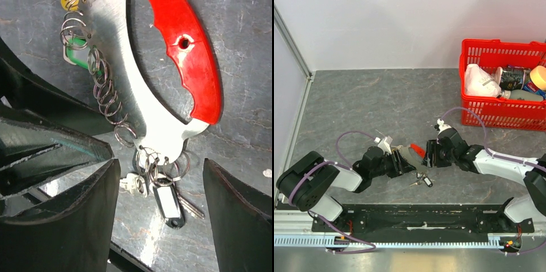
Q: How far into the scene is the white label located at x=170, y=204, counting from the camera?
[A] 33 cm
[B] 21 cm
[C] 9 cm
[D] 14 cm
A: [B]
